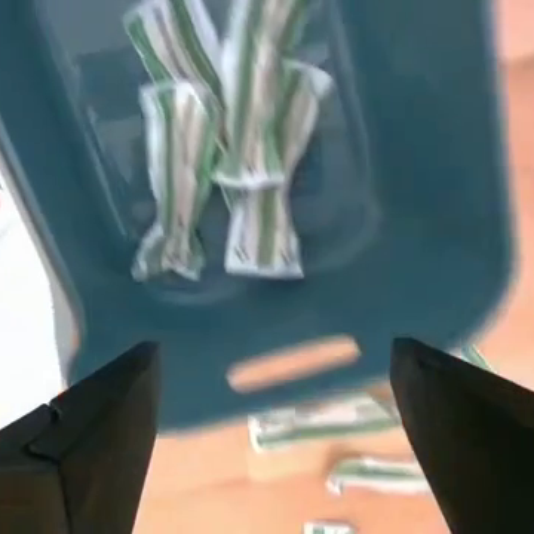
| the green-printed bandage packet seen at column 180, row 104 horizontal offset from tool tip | left: 2.9 cm |
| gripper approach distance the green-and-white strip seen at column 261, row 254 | 9.9 cm |
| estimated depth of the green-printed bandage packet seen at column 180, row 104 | 18.6 cm |
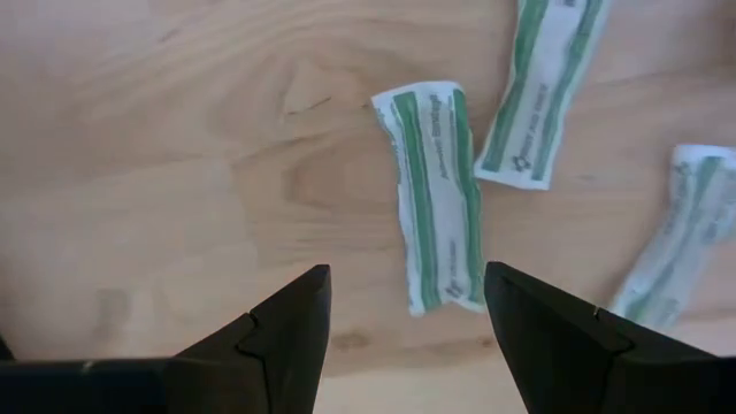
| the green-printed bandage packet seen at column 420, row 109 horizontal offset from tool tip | right: 0.6 cm |
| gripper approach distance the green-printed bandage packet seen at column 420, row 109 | 2.9 cm |
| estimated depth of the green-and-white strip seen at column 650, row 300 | 14.2 cm |
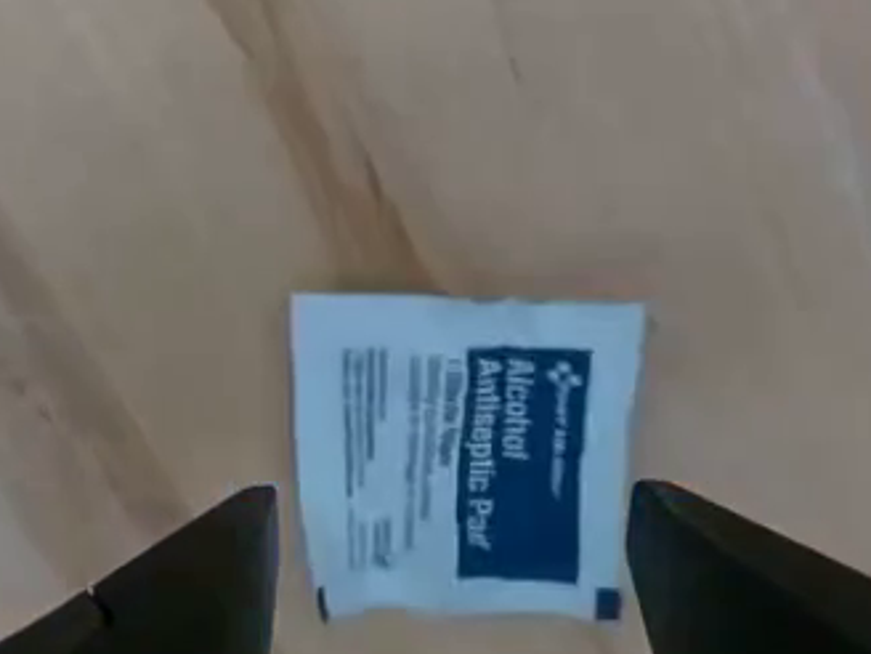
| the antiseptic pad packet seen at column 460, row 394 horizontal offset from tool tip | right: 0.2 cm |
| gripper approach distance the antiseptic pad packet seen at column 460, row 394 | 1.5 cm |
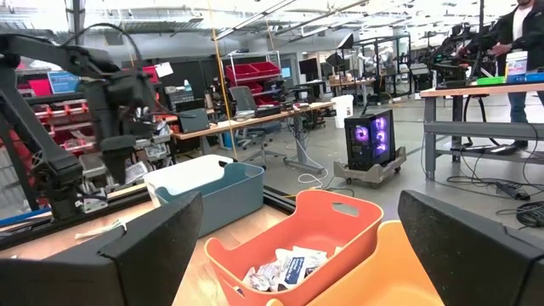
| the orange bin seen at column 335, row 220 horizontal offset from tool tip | right: 8.3 cm |
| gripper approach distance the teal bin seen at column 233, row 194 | 36.7 cm |
